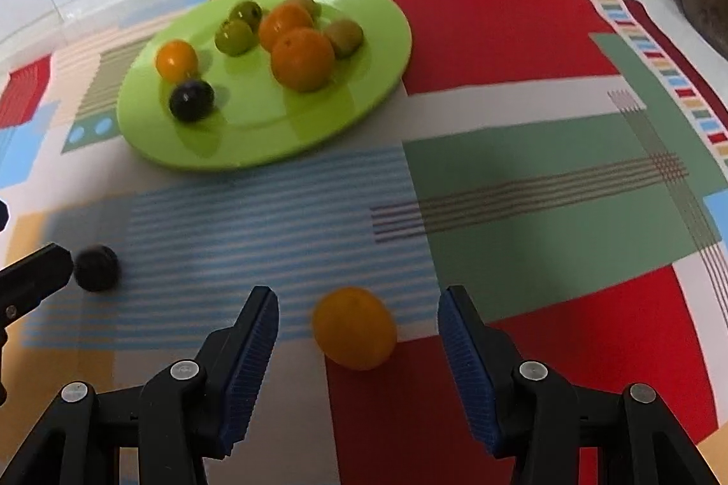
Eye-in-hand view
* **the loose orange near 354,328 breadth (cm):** 3.2
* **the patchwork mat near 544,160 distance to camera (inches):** 8.1
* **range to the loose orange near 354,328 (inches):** 5.5
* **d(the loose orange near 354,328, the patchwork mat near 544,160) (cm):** 14.4
